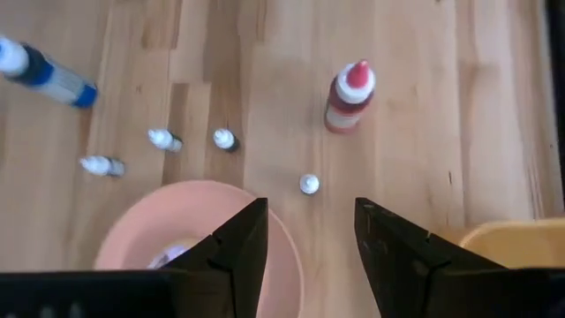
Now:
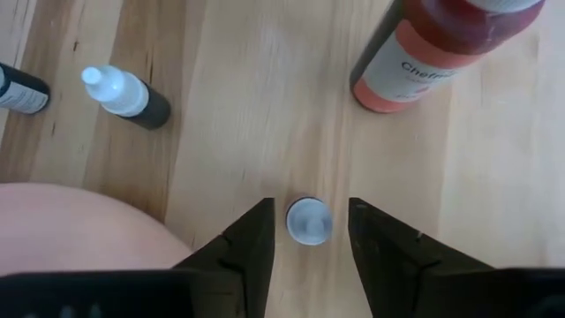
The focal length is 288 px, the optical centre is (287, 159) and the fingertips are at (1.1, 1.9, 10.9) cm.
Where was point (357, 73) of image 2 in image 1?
[325, 116]
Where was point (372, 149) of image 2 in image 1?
[339, 152]
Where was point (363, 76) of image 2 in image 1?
[327, 117]
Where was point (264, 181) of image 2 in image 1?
[288, 172]
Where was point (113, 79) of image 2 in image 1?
[224, 134]
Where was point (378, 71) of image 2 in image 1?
[332, 115]
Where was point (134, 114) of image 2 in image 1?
[228, 147]
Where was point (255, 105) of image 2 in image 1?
[279, 137]
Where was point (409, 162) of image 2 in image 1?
[357, 156]
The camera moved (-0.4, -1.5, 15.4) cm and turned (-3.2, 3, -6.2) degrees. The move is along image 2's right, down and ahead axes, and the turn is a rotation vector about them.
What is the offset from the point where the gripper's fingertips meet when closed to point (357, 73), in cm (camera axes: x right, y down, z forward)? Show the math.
Match in image 1: (325, 116)
Lens distortion: small
With the camera's turn undone = (325, 116) rotated by (3.2, -3, 6.2) degrees = (315, 103)
Shift in x = 315 - 357 = -42 px
Pixels from centre = 315 - 287 = 28 px
Depth = (focal length · move right - pixels from centre · move ahead) / shift = (288 · (-0.4) - 28 · 15.4) / (-42) = (-115.2 - 431.2) / (-42) = -546.4 / (-42) = 13.0 cm
Right of the camera = (x - centre x) · depth / focal length = (357 - 287) · 13.0 / 288 = 3.2 cm
Down from the camera = (y - centre y) · depth / focal length = (73 - 159) · 13.0 / 288 = -3.9 cm
From the fingertips = (right, down, depth) - fingertips = (3.2, -3.9, 13.0) - (1.1, 1.9, 10.9) = (2.1, -5.8, 2.1) cm
Is that point where the fingertips would close? no
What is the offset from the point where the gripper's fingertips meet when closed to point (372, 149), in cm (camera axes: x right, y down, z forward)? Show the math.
Match in image 1: (339, 152)
Lens distortion: small
With the camera's turn undone = (339, 152) rotated by (3.2, -3, 6.2) degrees = (325, 141)
Shift in x = 325 - 372 = -47 px
Pixels from centre = 325 - 287 = 38 px
Depth = (focal length · move right - pixels from centre · move ahead) / shift = (288 · (-0.4) - 38 · 15.4) / (-47) = (-115.2 - 585.2) / (-47) = -700.4 / (-47) = 14.9 cm
Right of the camera = (x - centre x) · depth / focal length = (372 - 287) · 14.9 / 288 = 4.4 cm
Down from the camera = (y - centre y) · depth / focal length = (149 - 159) · 14.9 / 288 = -0.5 cm
From the fingertips = (right, down, depth) - fingertips = (4.4, -0.5, 14.9) - (1.1, 1.9, 10.9) = (3.3, -2.4, 4.0) cm
Is that point where the fingertips would close? no
